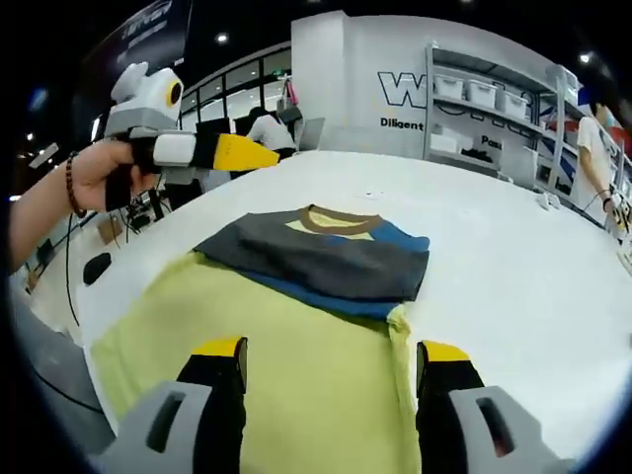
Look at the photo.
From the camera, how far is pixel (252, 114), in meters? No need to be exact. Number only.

1.74

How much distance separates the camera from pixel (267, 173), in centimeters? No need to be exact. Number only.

68

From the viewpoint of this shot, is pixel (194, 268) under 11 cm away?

No

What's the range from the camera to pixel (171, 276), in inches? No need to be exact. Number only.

9

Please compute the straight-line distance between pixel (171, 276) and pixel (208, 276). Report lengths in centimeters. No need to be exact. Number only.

7

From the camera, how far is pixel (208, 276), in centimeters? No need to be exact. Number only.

24

